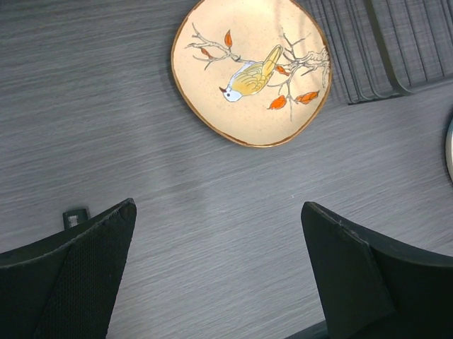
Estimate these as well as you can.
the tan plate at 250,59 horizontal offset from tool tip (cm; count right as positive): 4
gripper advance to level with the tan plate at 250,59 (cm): 25
